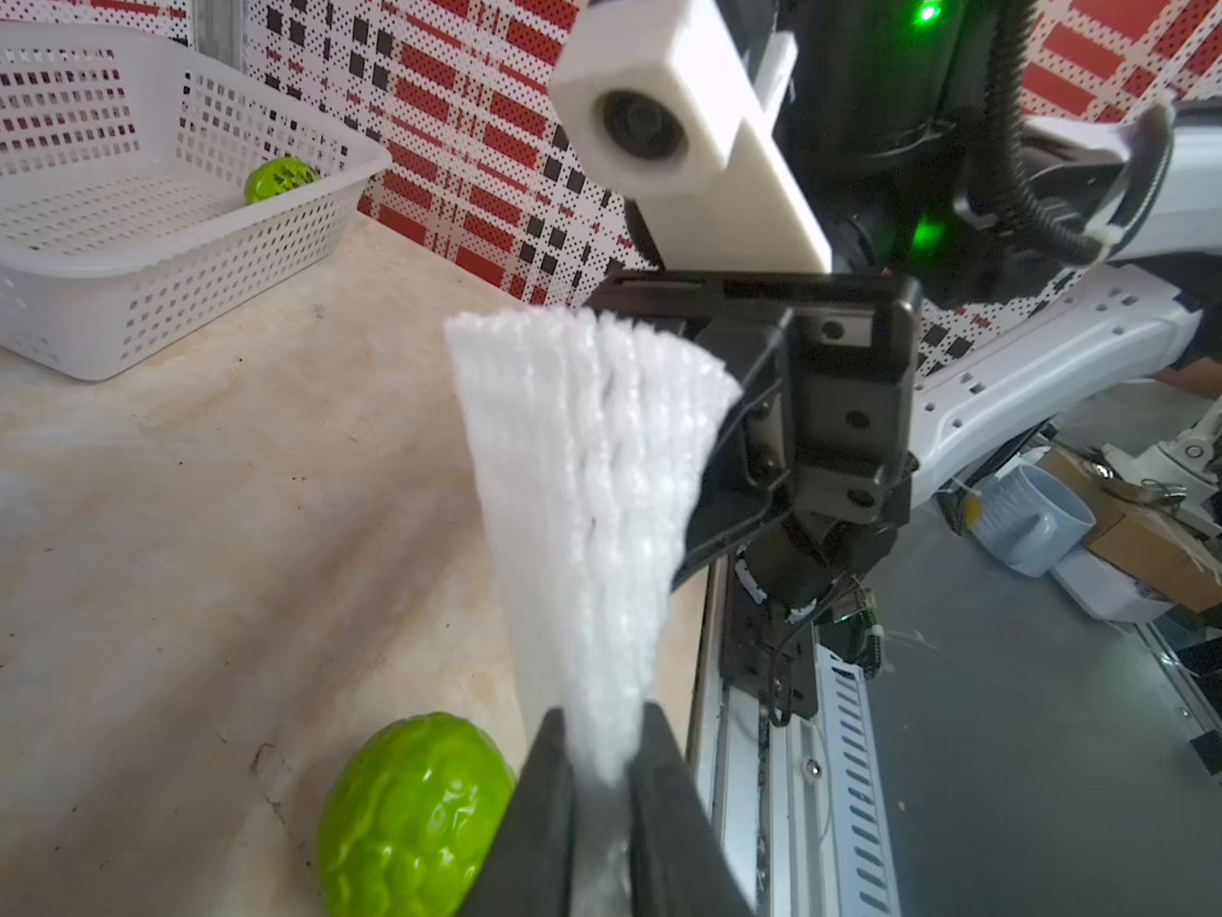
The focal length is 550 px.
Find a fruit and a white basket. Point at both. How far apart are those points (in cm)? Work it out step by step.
Fruit: pixel (291, 168), depth ≈ 49.2 cm
White basket: pixel (33, 168), depth ≈ 44.6 cm
Gap across the image ≈ 18.8 cm
Depth gap = 49.2 − 44.6 = 4.6 cm
Straight-line distance = √(gap across the image² + depth gap²) = √(18.8² + 4.6²) = 19.4 cm
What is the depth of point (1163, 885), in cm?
38.8
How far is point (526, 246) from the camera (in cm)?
69.7
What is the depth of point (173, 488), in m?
0.317
